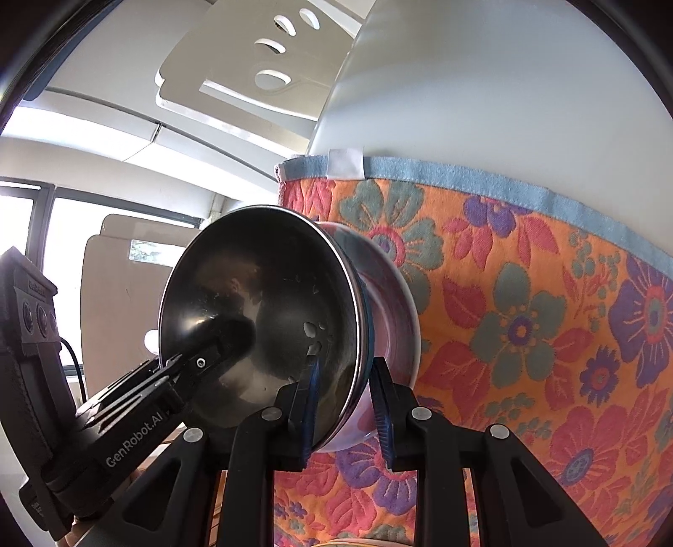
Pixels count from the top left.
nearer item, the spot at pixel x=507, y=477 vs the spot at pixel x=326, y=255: spot at pixel x=507, y=477
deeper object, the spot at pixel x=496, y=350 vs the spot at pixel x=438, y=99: spot at pixel x=438, y=99
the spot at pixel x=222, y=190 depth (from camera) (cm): 108.0
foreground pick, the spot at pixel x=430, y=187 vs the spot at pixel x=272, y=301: spot at pixel x=272, y=301
